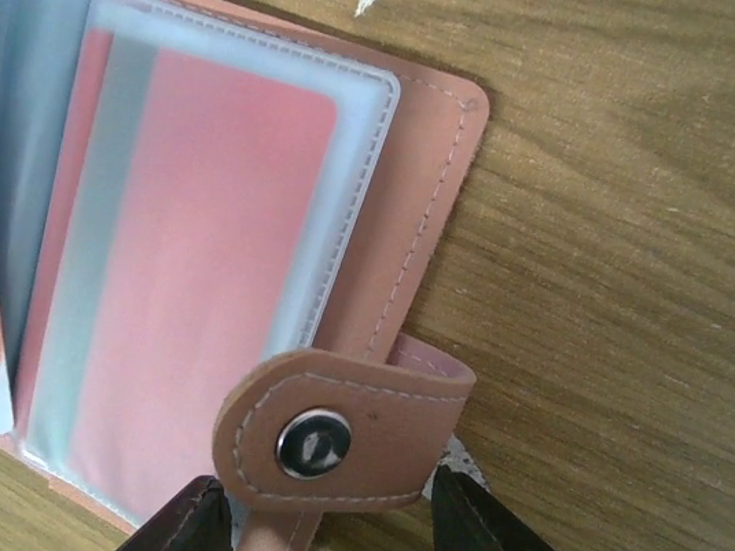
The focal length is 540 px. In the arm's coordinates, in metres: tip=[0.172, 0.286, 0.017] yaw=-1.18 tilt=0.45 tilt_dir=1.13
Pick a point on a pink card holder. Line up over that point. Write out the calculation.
Pink card holder: at (261, 168)
Going straight down, the gripper lands at: (343, 488)
Error right in the image ≈ -0.011 m
Error up in the image ≈ 0.058 m
Image right, in the arm's axes = (cos(yaw), sin(yaw)) = (cos(-1.18), sin(-1.18)) = (0.381, -0.925)
Image up, in the arm's axes = (-sin(yaw), cos(yaw)) = (0.925, 0.381)
Move = error right × image right + error up × image up = -0.011 × (0.381, -0.925) + 0.058 × (0.925, 0.381) = (0.049, 0.032) m
New position = tip + move = (0.172, 0.286) + (0.049, 0.032) = (0.221, 0.318) m
Distance to move = √(0.049² + 0.032²) = 0.059 m
Lined up before moving (within 0.02 m)? 0.059 ≥ 0.02, so no
